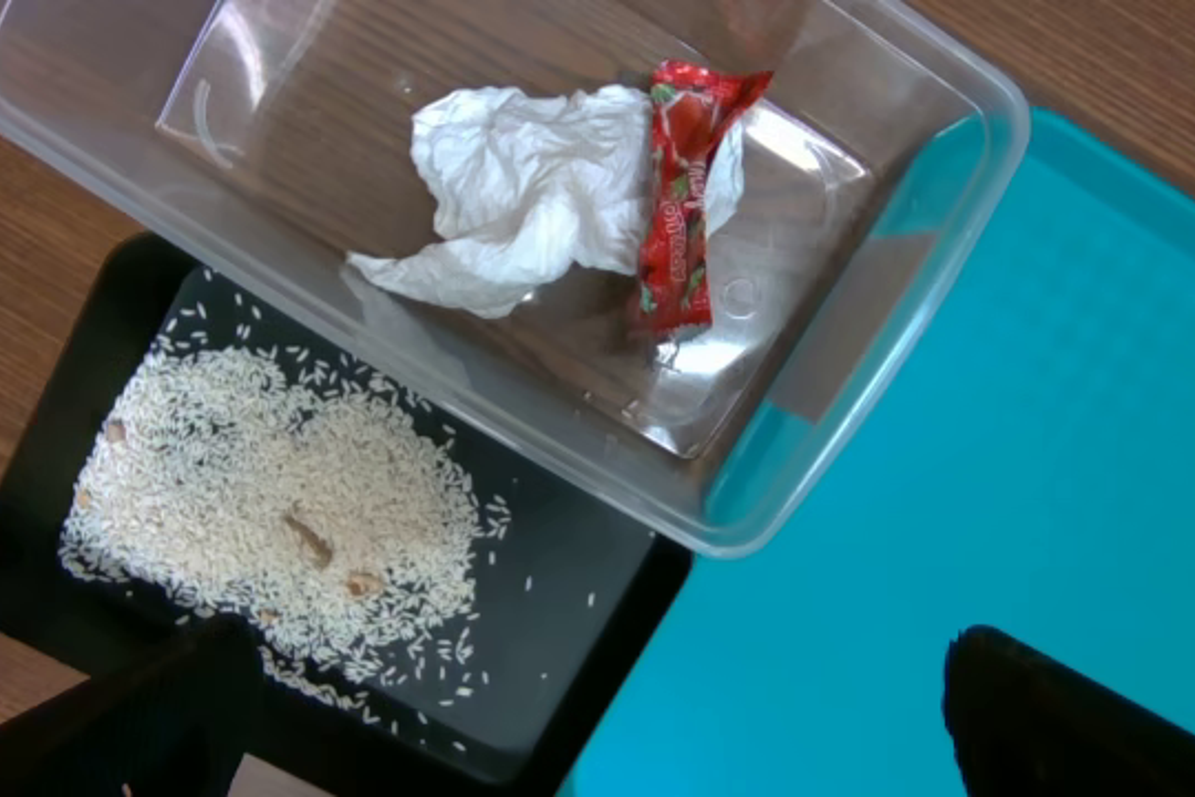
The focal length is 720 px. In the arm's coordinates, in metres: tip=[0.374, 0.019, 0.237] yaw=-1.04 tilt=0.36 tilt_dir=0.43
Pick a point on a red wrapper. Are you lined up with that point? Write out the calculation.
Red wrapper: at (704, 98)
Where the gripper would land: (587, 452)
Gap right in the picture ≈ 0.048 m
Gap up in the picture ≈ 0.140 m
Picture right, in the arm's axes = (cos(yaw), sin(yaw)) = (cos(-1.04), sin(-1.04)) = (0.506, -0.862)
Picture up, in the arm's axes = (-sin(yaw), cos(yaw)) = (0.862, 0.506)
Move = gap right × picture right + gap up × picture up = 0.048 × (0.506, -0.862) + 0.140 × (0.862, 0.506) = (0.145, 0.029) m
Target = tip + move = (0.374, 0.019) + (0.145, 0.029) = (0.519, 0.048) m
Length of the move = √(0.145² + 0.029²) = 0.148 m
Lined up (within 0.02 m)? 0.148 ≥ 0.02, so no
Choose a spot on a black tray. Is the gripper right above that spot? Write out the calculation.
Black tray: at (576, 545)
Where the gripper would land: (587, 452)
Gap right in the picture ≈ -0.004 m
Gap up in the picture ≈ -0.059 m
Picture right, in the arm's axes = (cos(yaw), sin(yaw)) = (cos(-1.04), sin(-1.04)) = (0.506, -0.862)
Picture up, in the arm's axes = (-sin(yaw), cos(yaw)) = (0.862, 0.506)
Move = gap right × picture right + gap up × picture up = -0.004 × (0.506, -0.862) + (-0.059) × (0.862, 0.506) = (-0.053, -0.026) m
Target = tip + move = (0.374, 0.019) + (-0.053, -0.026) = (0.321, -0.007) m
Length of the move = √((-0.053)² + (-0.026)²) = 0.059 m
Lined up (within 0.02 m)? 0.059 ≥ 0.02, so no
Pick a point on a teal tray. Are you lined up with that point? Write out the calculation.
Teal tray: at (1063, 499)
Where the gripper would land: (587, 452)
Gap right in the picture ≈ 0.232 m
Gap up in the picture ≈ -0.036 m
Picture right, in the arm's axes = (cos(yaw), sin(yaw)) = (cos(-1.04), sin(-1.04)) = (0.506, -0.862)
Picture up, in the arm's axes = (-sin(yaw), cos(yaw)) = (0.862, 0.506)
Move = gap right × picture right + gap up × picture up = 0.232 × (0.506, -0.862) + (-0.036) × (0.862, 0.506) = (0.086, -0.218) m
Target = tip + move = (0.374, 0.019) + (0.086, -0.218) = (0.460, -0.199) m
Length of the move = √(0.086² + (-0.218)²) = 0.234 m
Lined up (within 0.02 m)? 0.234 ≥ 0.02, so no
